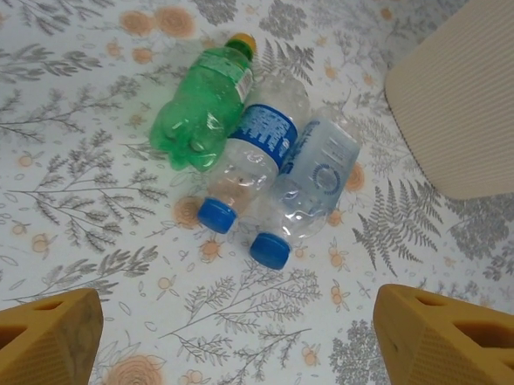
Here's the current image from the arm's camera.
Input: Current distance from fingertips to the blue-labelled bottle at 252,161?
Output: Looks like 19.8 cm.
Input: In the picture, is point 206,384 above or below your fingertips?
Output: In the picture, point 206,384 is below the fingertips.
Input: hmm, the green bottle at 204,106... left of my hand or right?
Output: For the green bottle at 204,106, it's left.
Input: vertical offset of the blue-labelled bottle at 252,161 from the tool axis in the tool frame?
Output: Move 4.0 cm down.
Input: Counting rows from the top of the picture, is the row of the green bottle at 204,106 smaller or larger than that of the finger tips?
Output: The row number is smaller for the green bottle at 204,106.
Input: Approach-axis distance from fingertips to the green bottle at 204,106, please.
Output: Approx. 19.7 cm.
